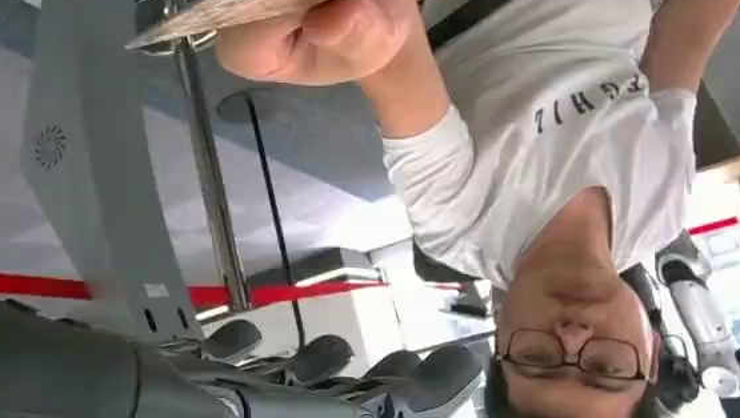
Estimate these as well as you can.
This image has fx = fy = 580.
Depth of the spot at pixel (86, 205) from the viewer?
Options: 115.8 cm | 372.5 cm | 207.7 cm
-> 115.8 cm
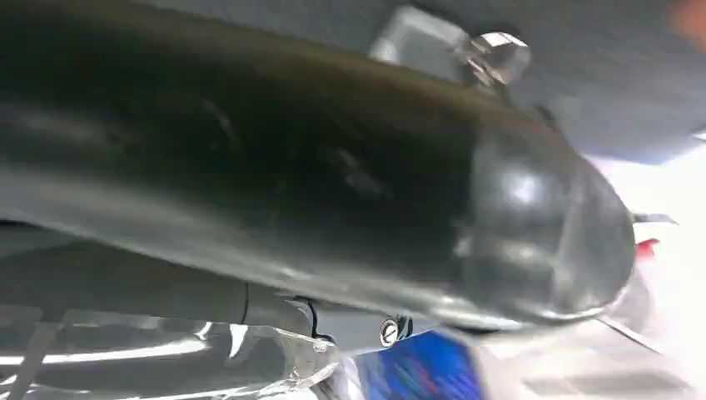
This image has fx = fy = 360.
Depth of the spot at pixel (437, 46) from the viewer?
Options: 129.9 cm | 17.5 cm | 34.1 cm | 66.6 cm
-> 129.9 cm
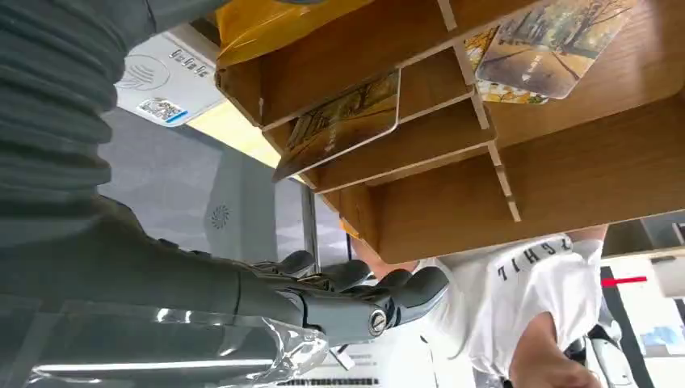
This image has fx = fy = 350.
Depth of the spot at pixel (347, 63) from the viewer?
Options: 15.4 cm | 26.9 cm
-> 15.4 cm
